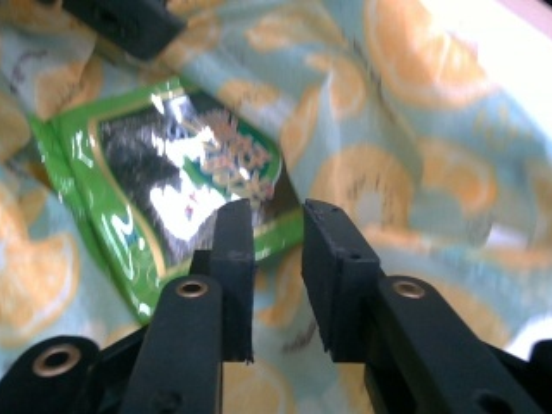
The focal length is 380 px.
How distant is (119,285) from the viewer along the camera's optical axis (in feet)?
0.466

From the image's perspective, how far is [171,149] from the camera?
17.5cm

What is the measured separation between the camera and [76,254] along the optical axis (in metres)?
0.142

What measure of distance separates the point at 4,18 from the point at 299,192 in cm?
16.4

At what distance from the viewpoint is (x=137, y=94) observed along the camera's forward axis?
0.592 ft

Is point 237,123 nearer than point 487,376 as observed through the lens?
No

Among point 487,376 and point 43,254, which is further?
point 43,254

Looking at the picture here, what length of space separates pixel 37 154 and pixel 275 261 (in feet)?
0.388

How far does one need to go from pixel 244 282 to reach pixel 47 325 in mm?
94

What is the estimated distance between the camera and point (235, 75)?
0.183 metres

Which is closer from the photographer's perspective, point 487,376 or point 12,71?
point 487,376

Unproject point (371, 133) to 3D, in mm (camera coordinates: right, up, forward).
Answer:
(43, 33, 175)

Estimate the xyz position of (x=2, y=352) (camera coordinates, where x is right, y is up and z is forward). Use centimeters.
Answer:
(-9.4, -5.0, 12.1)

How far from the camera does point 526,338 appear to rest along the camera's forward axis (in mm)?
185

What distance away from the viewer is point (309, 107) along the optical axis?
17.3 centimetres

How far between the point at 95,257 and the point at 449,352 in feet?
0.436

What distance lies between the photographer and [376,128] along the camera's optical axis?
0.176 metres

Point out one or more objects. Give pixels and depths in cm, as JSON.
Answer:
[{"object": "packet", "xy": [164, 163], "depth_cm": 17.1}]
